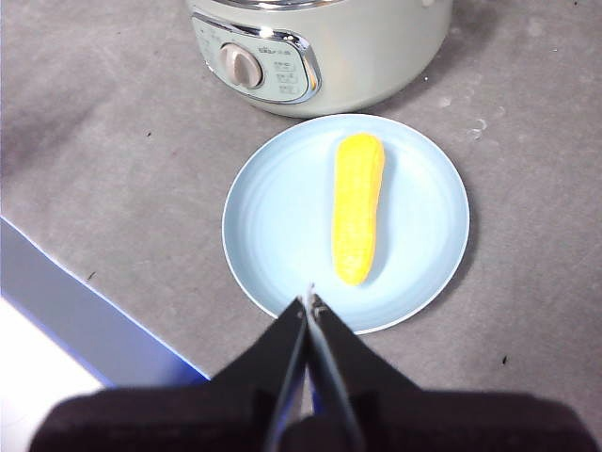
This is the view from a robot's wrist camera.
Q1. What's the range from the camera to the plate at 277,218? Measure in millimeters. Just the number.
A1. 370

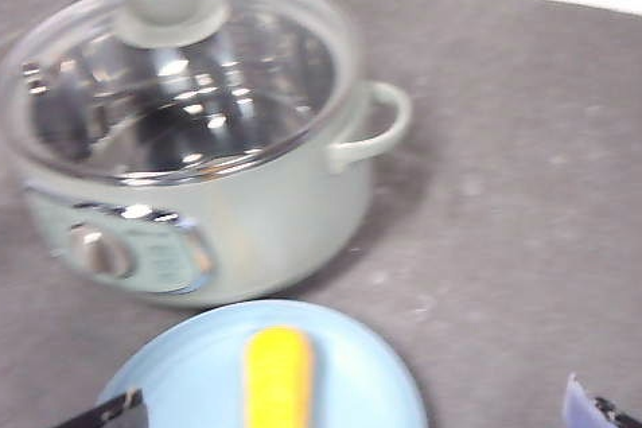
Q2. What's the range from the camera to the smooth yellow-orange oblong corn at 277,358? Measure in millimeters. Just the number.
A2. 369

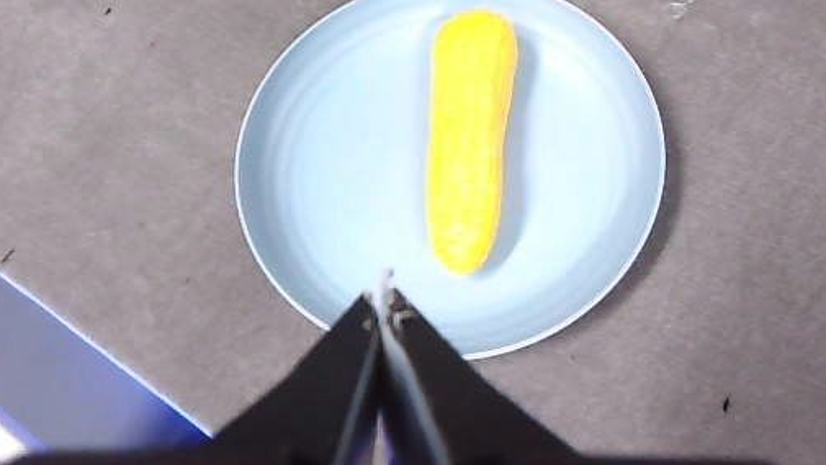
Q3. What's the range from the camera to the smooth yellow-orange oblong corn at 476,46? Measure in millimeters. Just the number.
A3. 344

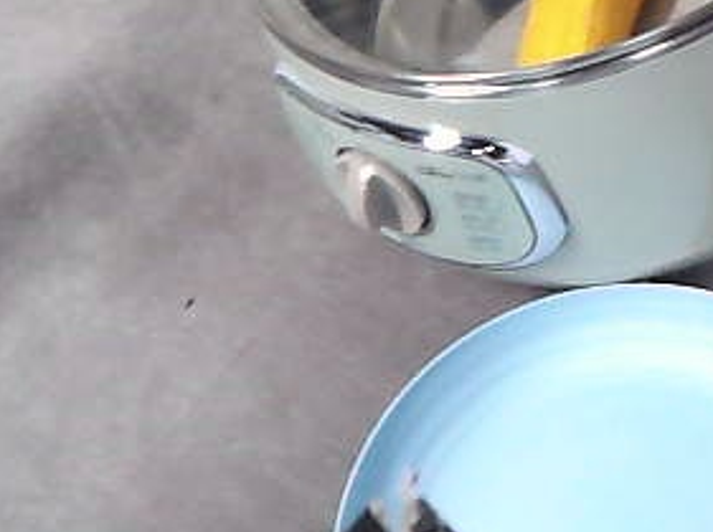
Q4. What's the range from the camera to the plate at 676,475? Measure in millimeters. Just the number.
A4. 397

